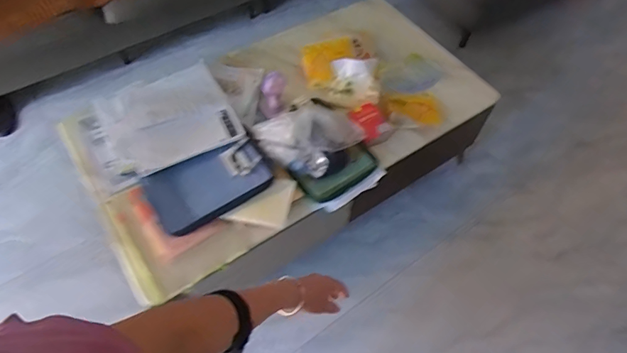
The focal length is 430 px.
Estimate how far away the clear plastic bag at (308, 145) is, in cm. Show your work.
Opposite edges: (275, 116), (329, 173)
Actual size ≈ 22.6 cm
Size in pixels = sqrt((329 - 275)^2 + (173 - 116)^2) = 79 px
Depth = focal length * actual size / size in pixels = 430 * 22.6 / 79 = 123.0 cm
